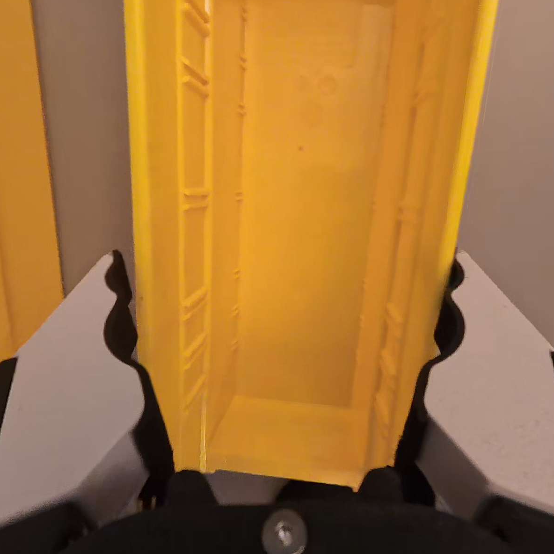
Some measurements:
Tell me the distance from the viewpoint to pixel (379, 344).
188 millimetres
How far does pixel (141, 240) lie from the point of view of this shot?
129 millimetres
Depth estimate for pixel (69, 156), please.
228 millimetres
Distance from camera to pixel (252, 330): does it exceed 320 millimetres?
nope
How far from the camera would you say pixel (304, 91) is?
201 millimetres
